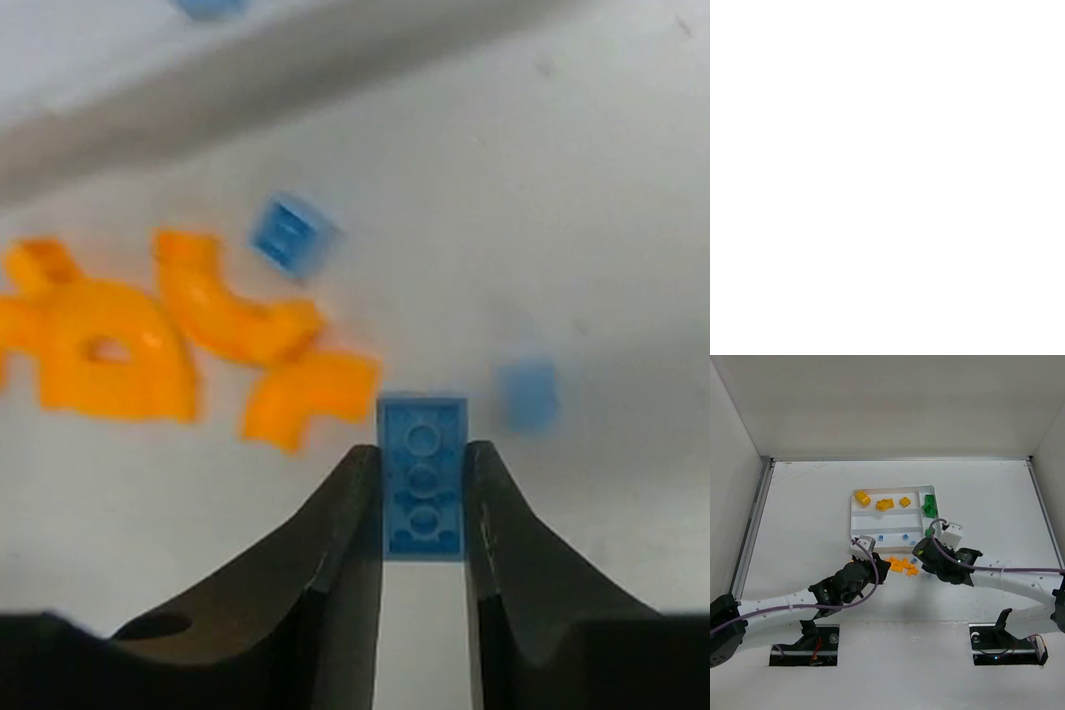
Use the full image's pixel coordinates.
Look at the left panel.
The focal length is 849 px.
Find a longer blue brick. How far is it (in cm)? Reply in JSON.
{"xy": [424, 503], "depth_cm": 14.5}
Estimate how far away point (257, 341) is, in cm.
21.7
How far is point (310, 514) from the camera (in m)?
0.107
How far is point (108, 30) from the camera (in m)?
0.222
